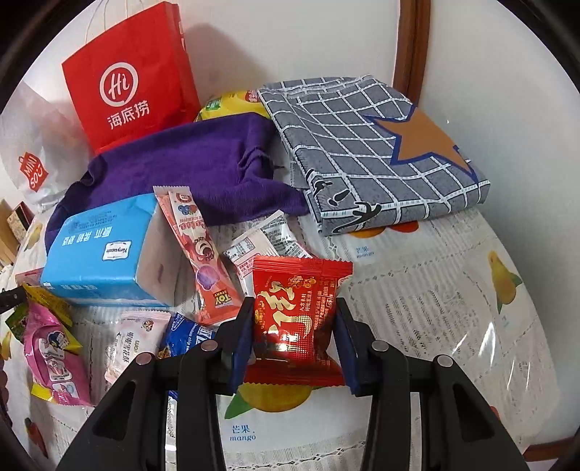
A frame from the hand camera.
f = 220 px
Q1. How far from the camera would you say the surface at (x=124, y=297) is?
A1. 5.2 inches or so.

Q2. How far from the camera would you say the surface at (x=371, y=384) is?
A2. 2.4 inches or so.

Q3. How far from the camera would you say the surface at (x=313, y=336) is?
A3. 3.8 inches or so.

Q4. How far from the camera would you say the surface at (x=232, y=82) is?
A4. 14.2 inches or so.

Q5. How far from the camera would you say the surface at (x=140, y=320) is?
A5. 5.4 inches or so.

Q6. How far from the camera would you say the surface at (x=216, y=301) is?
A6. 5.8 inches or so.

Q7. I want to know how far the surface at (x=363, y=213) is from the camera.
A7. Maybe 6.9 inches.

